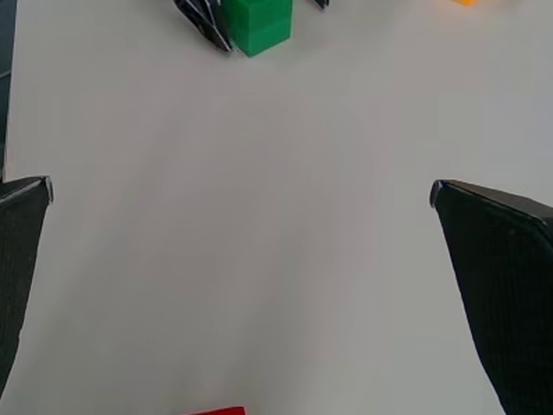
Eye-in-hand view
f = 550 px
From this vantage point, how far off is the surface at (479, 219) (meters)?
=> 0.09
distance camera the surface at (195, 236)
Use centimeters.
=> 25
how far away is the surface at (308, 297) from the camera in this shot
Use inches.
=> 10
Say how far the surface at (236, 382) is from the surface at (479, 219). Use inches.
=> 6
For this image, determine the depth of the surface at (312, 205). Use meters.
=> 0.26
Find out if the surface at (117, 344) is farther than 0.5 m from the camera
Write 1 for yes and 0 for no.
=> 0
